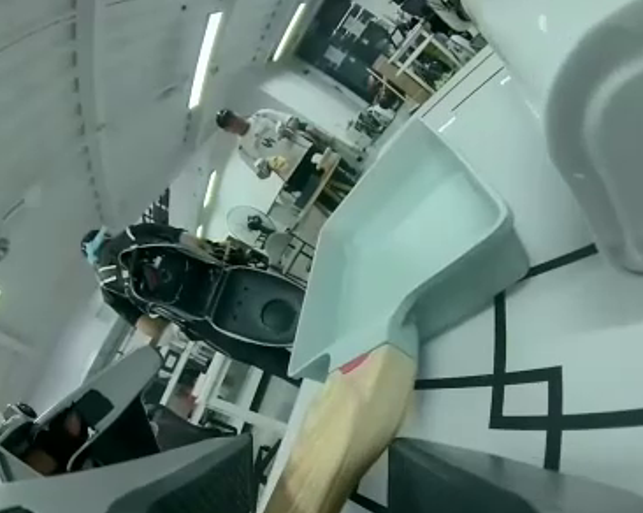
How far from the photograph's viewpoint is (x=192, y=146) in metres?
4.416

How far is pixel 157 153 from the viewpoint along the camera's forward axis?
3684 millimetres

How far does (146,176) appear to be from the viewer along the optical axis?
3.744 m

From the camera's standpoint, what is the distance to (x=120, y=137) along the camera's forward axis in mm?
2645

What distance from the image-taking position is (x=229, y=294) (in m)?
1.181

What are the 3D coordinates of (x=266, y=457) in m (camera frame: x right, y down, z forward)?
(-0.472, 1.697, 1.824)

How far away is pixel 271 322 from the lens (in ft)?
3.877

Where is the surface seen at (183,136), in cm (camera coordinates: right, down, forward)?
(-233.5, -215.3, 420.3)

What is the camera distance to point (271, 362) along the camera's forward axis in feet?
4.349

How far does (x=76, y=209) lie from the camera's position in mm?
2452

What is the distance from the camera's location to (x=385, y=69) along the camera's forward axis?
3.226 meters
